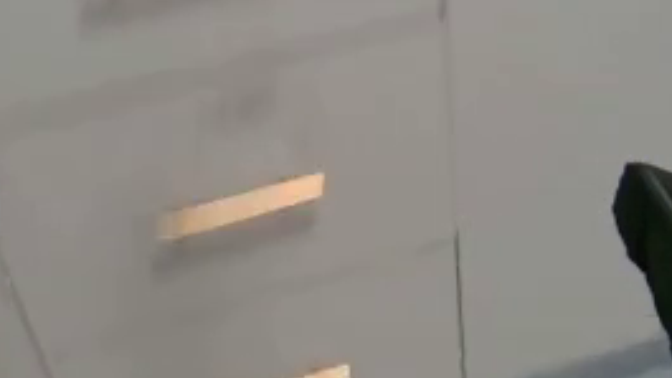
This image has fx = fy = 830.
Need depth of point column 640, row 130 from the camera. 82.4cm
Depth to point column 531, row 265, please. 85.5cm
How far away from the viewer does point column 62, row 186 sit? 64.4cm
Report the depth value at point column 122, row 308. 71.2cm
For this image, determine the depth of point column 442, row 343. 86.0cm
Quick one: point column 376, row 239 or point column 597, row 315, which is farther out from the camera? point column 597, row 315
